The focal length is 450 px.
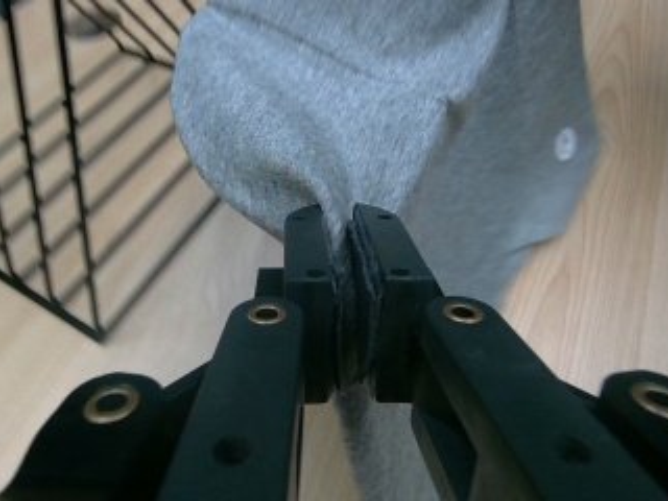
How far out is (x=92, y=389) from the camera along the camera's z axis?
0.059m

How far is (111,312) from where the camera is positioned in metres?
0.224

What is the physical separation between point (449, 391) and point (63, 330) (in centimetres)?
21.7

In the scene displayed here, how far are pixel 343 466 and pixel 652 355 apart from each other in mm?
150

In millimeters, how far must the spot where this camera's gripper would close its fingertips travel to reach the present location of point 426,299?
32

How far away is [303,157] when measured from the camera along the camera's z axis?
0.115 meters

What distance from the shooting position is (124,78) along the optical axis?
32.7cm

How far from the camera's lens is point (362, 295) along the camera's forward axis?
97 mm

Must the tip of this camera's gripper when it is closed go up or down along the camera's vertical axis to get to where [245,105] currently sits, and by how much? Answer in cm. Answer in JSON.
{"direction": "up", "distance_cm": 4.7}

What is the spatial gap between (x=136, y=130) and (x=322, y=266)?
0.259 meters

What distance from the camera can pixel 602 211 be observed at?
10.23 inches

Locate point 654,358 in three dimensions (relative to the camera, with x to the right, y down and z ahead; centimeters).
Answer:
(14.6, 4.9, 21.5)

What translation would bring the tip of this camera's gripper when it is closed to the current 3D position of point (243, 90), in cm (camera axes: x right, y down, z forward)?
(-2.9, -5.2, 1.5)

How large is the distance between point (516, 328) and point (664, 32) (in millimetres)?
302

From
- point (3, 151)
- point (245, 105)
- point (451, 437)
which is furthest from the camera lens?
point (3, 151)

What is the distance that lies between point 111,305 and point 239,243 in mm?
73

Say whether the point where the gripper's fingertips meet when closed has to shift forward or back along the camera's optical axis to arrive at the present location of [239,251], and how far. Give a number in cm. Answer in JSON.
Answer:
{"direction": "forward", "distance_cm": 13.1}

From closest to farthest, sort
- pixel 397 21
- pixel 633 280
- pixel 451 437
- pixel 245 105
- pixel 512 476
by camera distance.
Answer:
pixel 512 476, pixel 451 437, pixel 245 105, pixel 397 21, pixel 633 280

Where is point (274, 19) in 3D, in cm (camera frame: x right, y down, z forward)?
(-2.0, -7.6, 14.7)

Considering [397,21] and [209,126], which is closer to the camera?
[209,126]

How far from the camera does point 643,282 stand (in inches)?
9.27

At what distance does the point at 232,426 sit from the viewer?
5.2 centimetres

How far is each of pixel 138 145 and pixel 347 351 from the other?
24.8cm

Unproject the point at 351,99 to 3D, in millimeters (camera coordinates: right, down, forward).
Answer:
(5, -48, 144)

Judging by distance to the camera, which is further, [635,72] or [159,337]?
[635,72]

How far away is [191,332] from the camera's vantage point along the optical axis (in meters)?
0.218

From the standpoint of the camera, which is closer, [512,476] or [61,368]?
[512,476]
